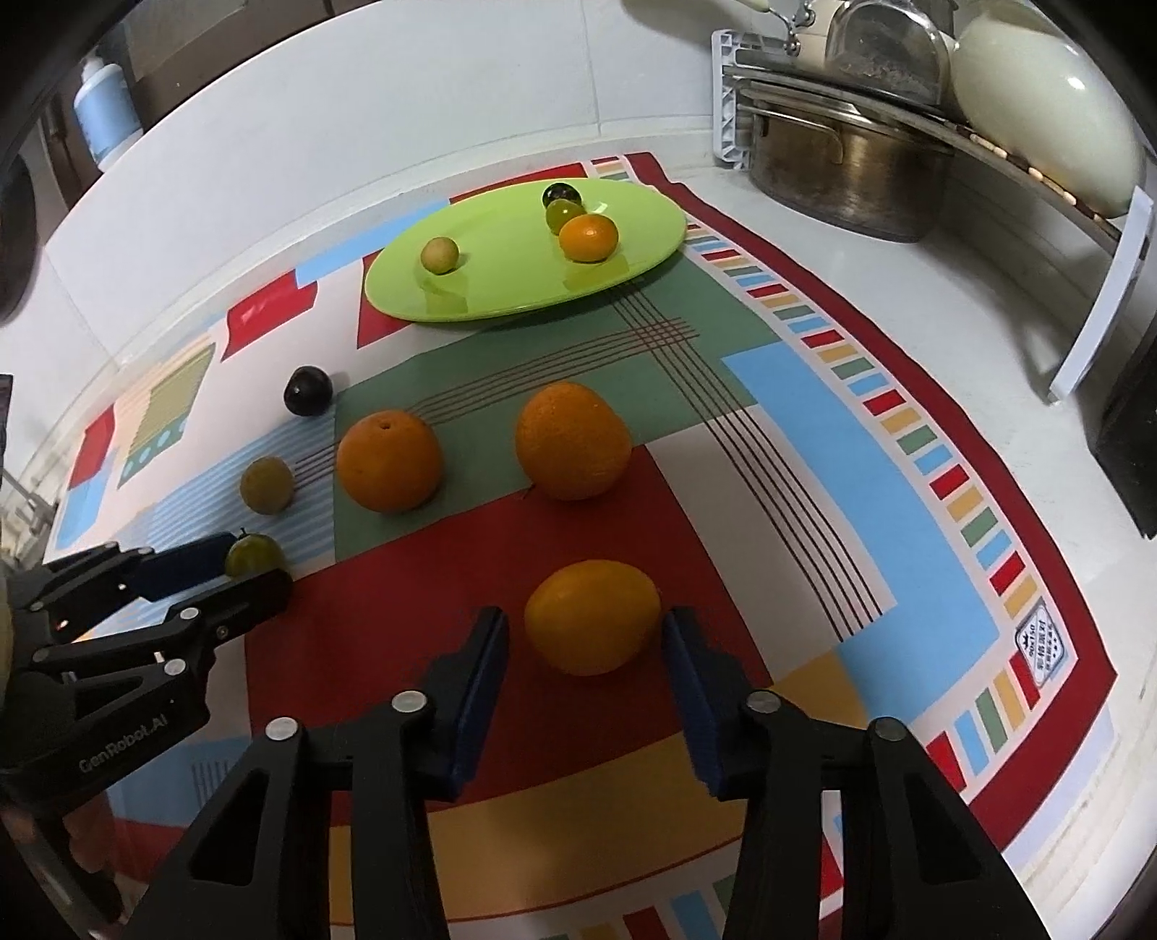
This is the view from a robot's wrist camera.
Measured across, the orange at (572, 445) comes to 0.040 metres.
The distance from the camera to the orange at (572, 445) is 0.137 metres.
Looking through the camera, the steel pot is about 0.229 metres away.
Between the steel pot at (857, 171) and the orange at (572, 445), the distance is 0.336 metres.
